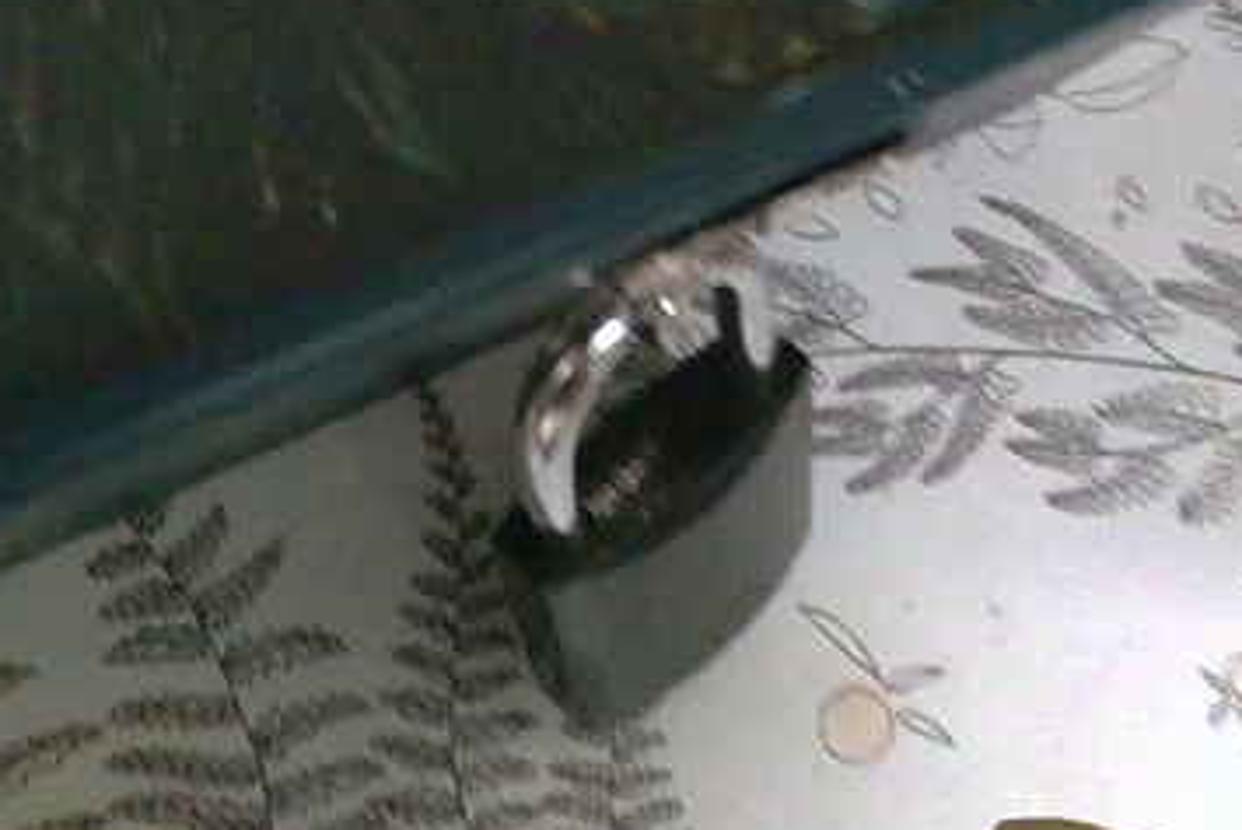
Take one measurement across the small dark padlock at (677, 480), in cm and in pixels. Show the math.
Physical size ~ 3.0 cm
Opposite edges: (499, 555), (809, 426)
Apparent size = sqrt((809 - 499)**2 + (555 - 426)**2) = 336 px
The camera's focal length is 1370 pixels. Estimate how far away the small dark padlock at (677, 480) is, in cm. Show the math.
Depth = focal length * physical size / apparent size = 1370 * 3.0 / 336 = 12.2 cm
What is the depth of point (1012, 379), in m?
0.157
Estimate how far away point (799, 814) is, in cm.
14.1
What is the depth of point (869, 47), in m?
0.069
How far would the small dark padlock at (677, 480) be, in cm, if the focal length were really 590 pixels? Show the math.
Depth = focal length * physical size / apparent size = 590 * 3.0 / 336 = 5.3 cm
